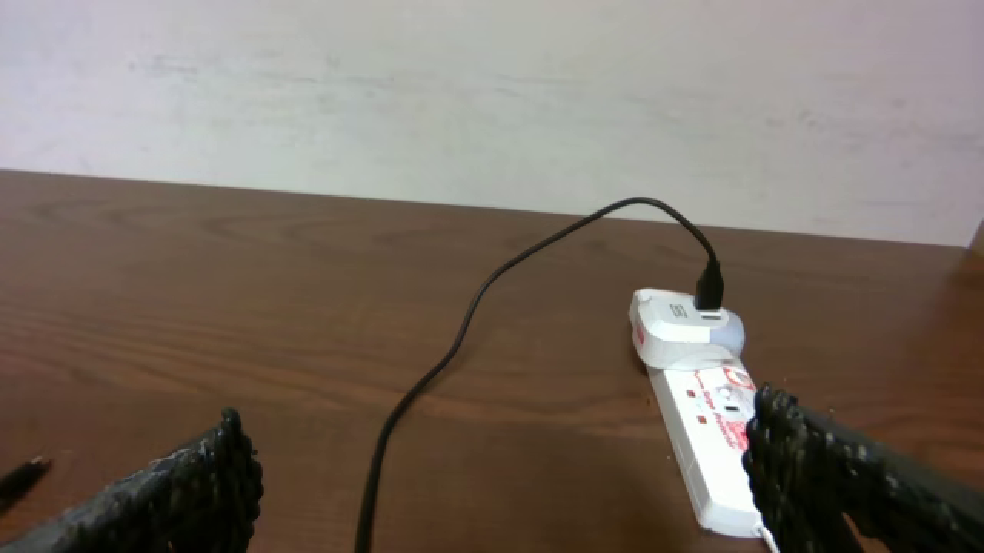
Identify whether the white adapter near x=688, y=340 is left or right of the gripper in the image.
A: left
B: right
B: right
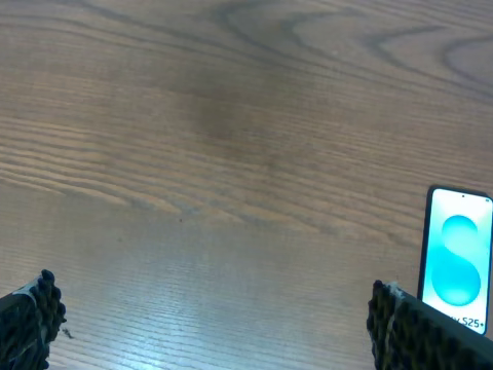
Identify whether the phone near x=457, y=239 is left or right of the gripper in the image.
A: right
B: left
A: right
